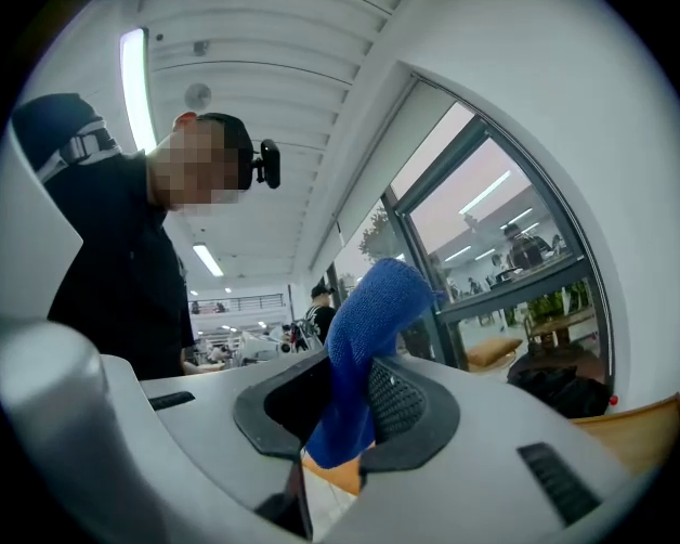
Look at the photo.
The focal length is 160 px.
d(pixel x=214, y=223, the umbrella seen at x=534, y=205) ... No umbrella in view
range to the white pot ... No white pot in view
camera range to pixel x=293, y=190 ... 1.99 metres
